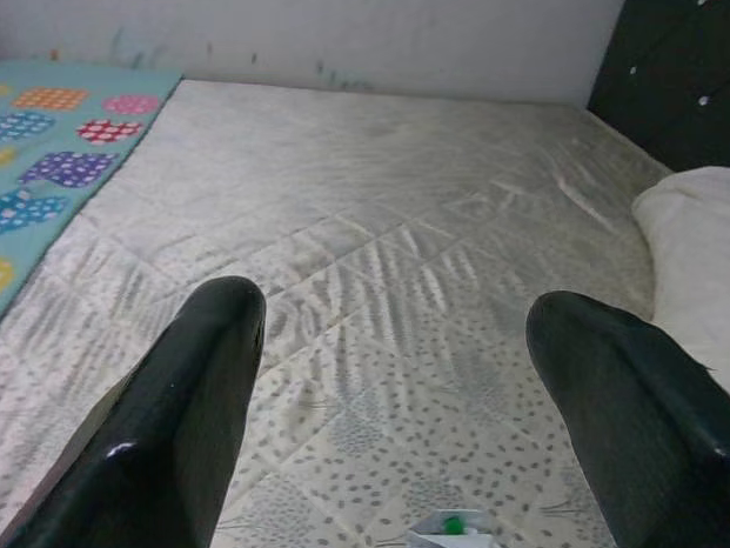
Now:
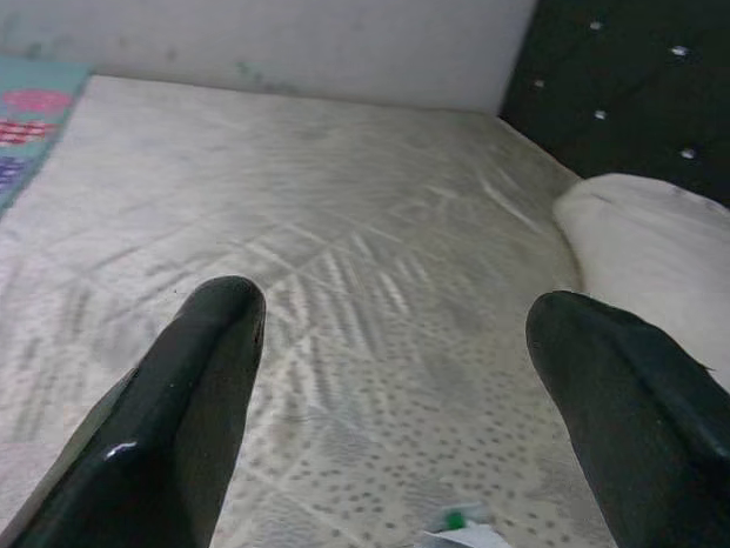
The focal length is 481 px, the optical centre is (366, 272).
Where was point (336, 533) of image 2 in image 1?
[328, 520]
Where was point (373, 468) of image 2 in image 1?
[378, 461]
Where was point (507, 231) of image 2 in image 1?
[575, 229]
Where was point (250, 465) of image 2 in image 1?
[257, 444]
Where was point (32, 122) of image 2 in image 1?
[126, 123]
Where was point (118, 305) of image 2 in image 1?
[167, 286]
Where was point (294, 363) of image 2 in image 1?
[318, 351]
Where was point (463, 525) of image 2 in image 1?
[462, 531]
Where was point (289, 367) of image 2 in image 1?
[313, 354]
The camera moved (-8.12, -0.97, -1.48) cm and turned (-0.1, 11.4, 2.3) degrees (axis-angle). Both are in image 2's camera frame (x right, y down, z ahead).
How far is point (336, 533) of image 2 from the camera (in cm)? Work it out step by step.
Same point in image 1: (328, 520)
Lens distortion: small
Without the rotation = (328, 520) rotated by (0.1, -11.4, -2.3) degrees = (239, 531)
Shift in x = 239 - 336 = -97 px
Pixels from centre = 239 - 366 = -127 px
Depth = (focal length × move right - pixels from centre × move ahead) / shift = (481 × (-8.12) - (-127) × (-1.48)) / (-97) = (-3905.72 - 187.96) / (-97) = -4093.68 / (-97) = 42.2 cm
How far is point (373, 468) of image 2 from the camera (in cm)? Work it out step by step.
Same point in image 1: (378, 461)
Lens distortion: small
Without the rotation = (378, 461) rotated by (0.1, -11.4, -2.3) degrees = (289, 464)
Shift in x = 289 - 373 = -84 px
Pixels from centre = 289 - 366 = -77 px
Depth = (focal length × move right - pixels from centre × move ahead) / shift = (481 × (-8.12) - (-77) × (-1.48)) / (-84) = (-3905.72 - 113.96) / (-84) = -4019.68 / (-84) = 47.9 cm
